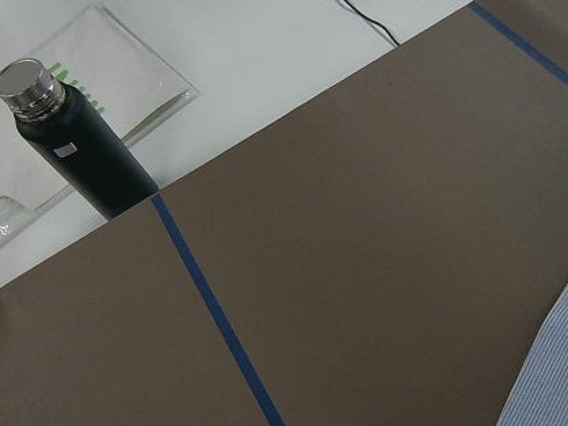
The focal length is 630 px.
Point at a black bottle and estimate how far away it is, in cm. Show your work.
Pixel: (56, 118)
Endpoints: (49, 161), (97, 113)
Size in the image = √((97 - 49)² + (161 - 113)²) = 68 px
Physical size ≈ 6.6 cm
Depth = focal length · physical size / size in the image = 630 · 6.6 / 68 = 61.1 cm
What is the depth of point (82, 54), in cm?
92.6
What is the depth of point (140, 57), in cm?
90.1
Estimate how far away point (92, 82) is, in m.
0.891
